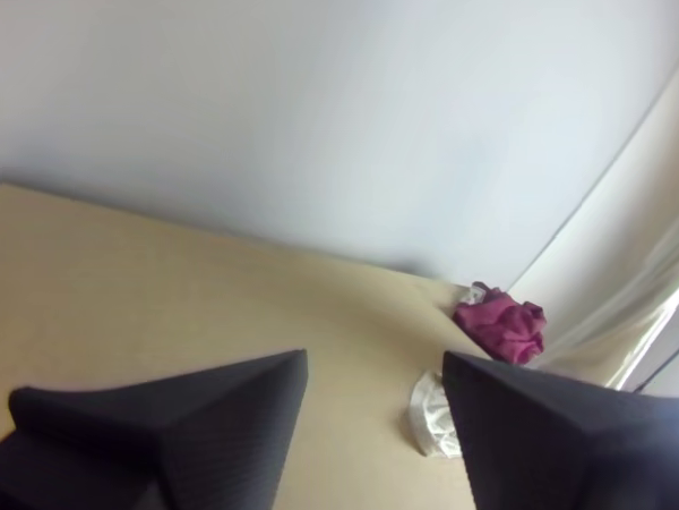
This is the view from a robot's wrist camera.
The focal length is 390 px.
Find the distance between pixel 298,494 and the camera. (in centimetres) Depth: 33.1 cm.
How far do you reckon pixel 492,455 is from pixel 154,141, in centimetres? 64.3 cm or so.
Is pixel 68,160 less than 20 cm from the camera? No.
